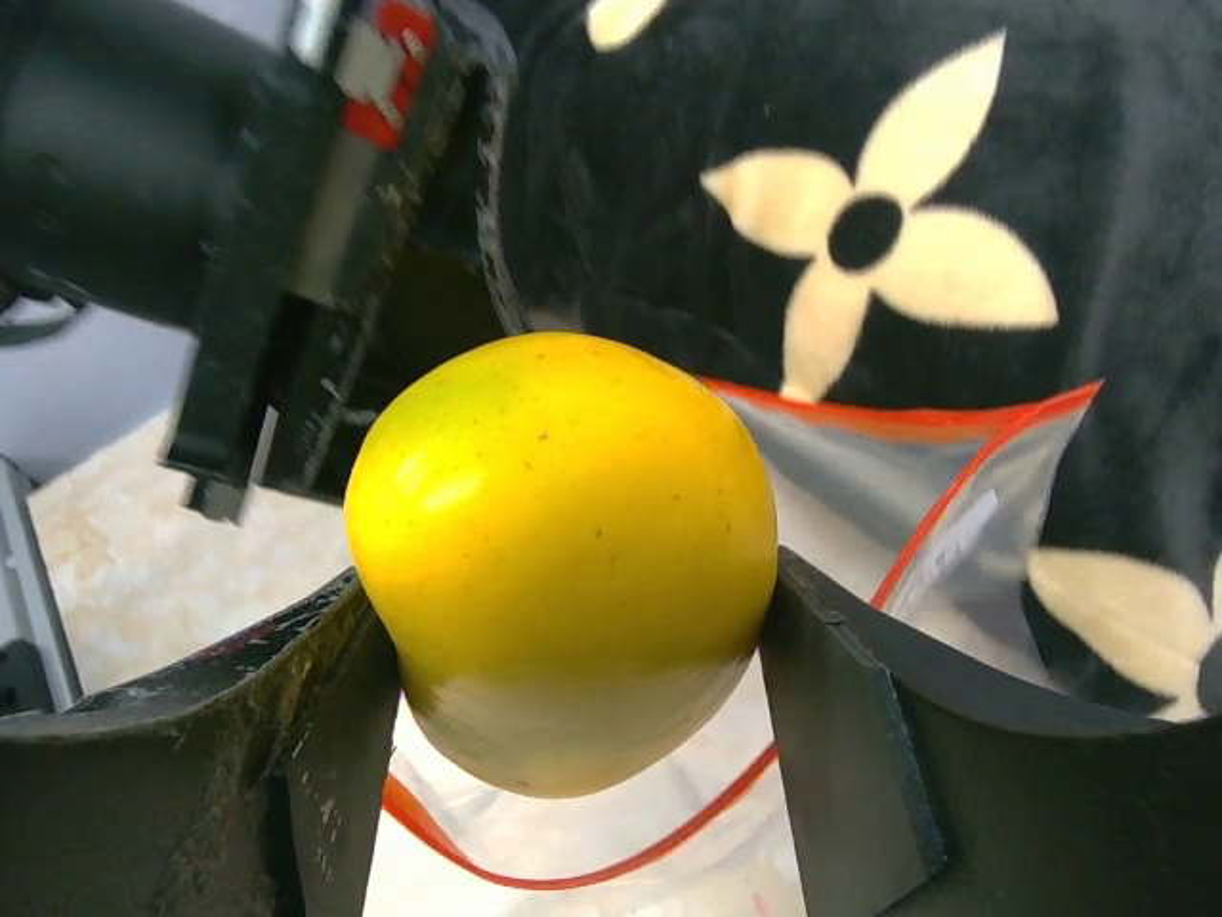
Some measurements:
the yellow fruit how wide
Answer:
around 5.9 centimetres
